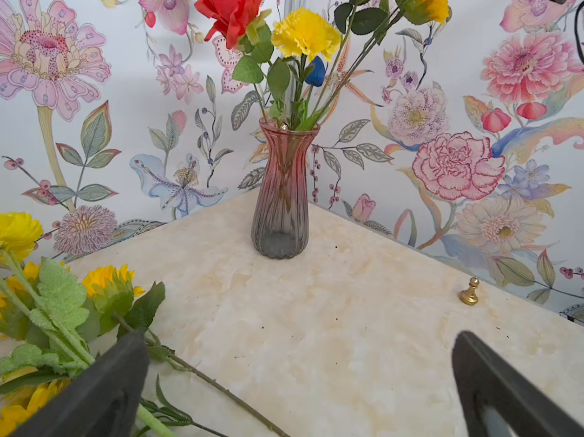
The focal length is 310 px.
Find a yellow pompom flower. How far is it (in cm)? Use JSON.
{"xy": [303, 35], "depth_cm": 33.8}
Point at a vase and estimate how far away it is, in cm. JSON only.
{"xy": [282, 207], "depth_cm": 51.0}
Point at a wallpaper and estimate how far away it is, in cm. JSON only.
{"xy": [49, 95], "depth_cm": 42.4}
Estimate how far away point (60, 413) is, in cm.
6.5
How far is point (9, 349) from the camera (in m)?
0.341
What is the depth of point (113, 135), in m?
0.504
